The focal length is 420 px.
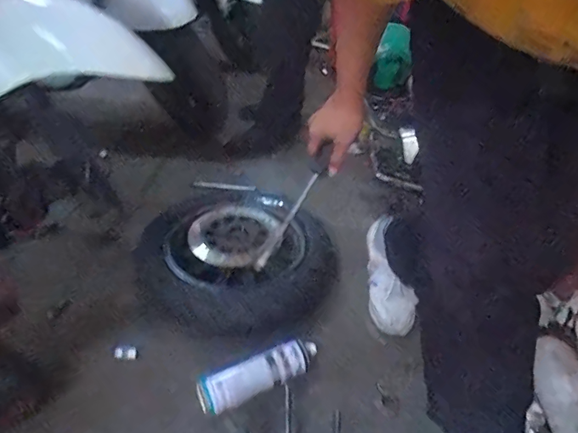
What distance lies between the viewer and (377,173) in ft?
4.293

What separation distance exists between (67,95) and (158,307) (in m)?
0.579

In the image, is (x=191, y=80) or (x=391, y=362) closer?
(x=391, y=362)

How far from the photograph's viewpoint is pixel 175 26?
58.45 inches

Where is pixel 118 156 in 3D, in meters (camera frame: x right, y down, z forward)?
(-0.547, -0.193, 1.336)

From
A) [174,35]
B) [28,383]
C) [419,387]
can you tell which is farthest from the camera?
[174,35]

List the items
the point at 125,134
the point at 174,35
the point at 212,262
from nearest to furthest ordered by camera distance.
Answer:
the point at 212,262 → the point at 125,134 → the point at 174,35

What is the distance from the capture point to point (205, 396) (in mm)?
696

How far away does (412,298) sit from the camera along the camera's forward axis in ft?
2.896

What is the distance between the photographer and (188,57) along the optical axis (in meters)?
1.621

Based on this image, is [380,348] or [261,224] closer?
[380,348]

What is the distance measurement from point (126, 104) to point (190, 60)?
450mm

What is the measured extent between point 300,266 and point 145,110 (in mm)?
858

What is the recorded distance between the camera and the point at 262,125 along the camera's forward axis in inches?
64.03

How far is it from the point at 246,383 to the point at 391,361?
312 mm

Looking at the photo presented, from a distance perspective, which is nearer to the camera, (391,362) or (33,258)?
(391,362)

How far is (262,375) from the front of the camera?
73.6cm

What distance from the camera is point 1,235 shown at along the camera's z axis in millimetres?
1021

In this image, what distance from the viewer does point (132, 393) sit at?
763mm

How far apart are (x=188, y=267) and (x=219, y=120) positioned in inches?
40.97

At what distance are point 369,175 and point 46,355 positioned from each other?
95.8cm

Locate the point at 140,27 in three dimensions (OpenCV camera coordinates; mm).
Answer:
(-453, -575, 1266)

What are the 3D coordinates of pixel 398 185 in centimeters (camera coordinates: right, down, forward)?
(34.1, -9.6, 129.1)
